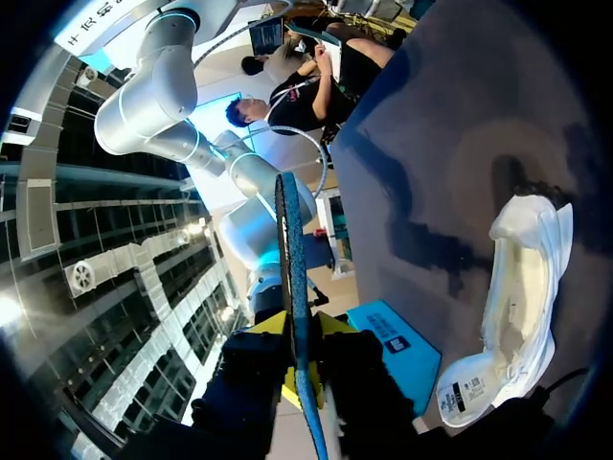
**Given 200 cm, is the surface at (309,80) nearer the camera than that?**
yes

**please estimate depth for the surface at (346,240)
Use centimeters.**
185.7 cm

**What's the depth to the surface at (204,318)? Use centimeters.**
584.3 cm

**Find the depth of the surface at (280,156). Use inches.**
73.3 in

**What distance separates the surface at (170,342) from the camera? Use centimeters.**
385.5 cm

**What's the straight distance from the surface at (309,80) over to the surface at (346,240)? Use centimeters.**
137.6 cm

